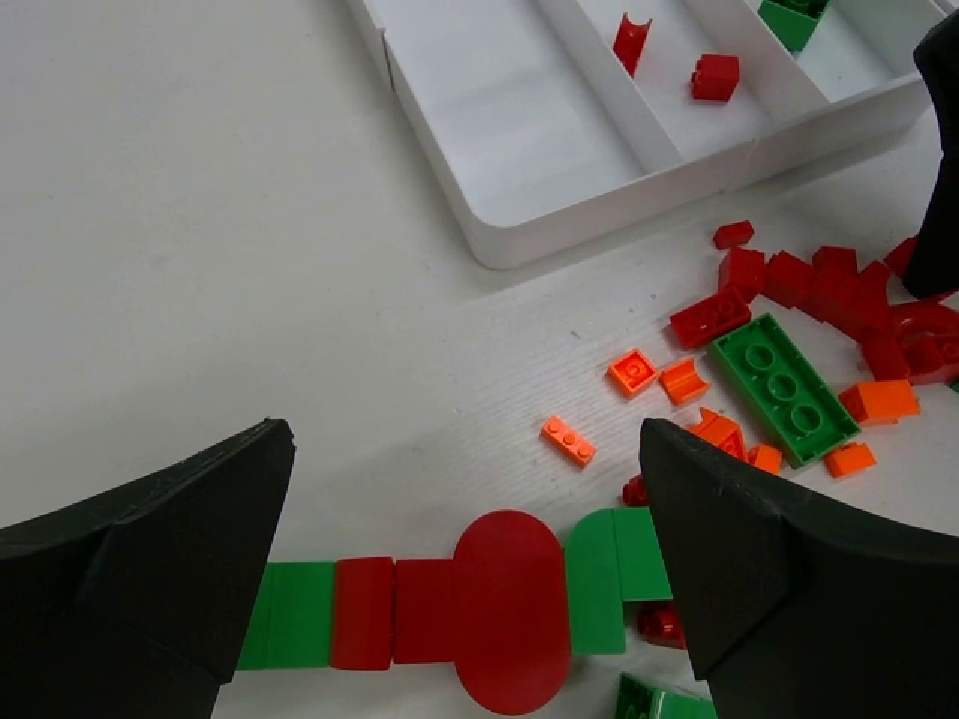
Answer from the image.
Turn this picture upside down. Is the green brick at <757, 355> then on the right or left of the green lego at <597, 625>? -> left
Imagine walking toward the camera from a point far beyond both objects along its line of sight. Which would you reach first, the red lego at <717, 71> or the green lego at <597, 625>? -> the red lego
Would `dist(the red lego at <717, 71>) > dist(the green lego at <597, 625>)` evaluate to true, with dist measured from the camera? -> yes
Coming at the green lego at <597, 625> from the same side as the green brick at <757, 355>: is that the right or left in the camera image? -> right
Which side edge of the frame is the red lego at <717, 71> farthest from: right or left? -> left
